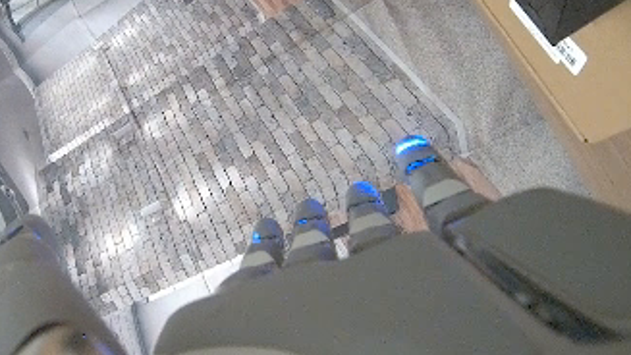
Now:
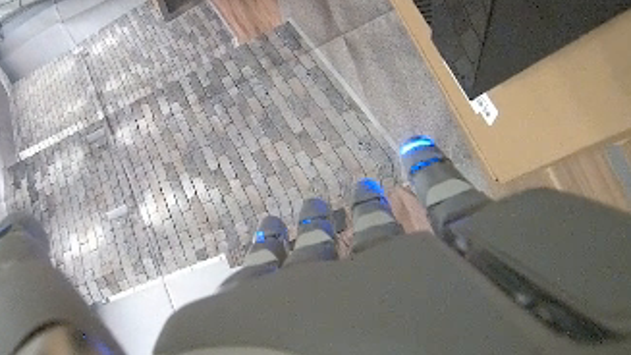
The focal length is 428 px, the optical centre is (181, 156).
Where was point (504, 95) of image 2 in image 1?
[595, 36]
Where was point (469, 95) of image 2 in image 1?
[550, 39]
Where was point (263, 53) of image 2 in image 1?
[293, 25]
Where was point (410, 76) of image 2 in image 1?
[462, 33]
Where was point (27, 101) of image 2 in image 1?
[53, 102]
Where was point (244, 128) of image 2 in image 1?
[277, 109]
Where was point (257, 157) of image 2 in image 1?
[294, 139]
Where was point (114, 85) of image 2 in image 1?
[138, 77]
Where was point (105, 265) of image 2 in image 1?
[142, 263]
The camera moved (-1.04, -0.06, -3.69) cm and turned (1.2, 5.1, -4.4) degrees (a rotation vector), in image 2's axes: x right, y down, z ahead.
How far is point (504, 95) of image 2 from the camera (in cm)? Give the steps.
Same point in image 1: (595, 36)
Lens distortion: small, but non-square pixels can throw off triangulation
Depth ≈ 28.5 cm
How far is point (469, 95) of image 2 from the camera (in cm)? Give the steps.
Same point in image 1: (550, 39)
Lens distortion: small, but non-square pixels can throw off triangulation
Depth ≈ 28.0 cm
